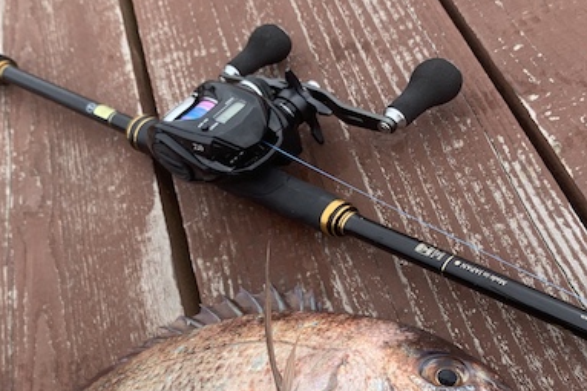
1. how long the baitcasting reel seen at (272, 114) in real life
Use centimeters. Just the number.
14.7
2. How much distance separates the camera from the baitcasting reel seen at (272, 114) (centimeters)? Just the number.
37.3
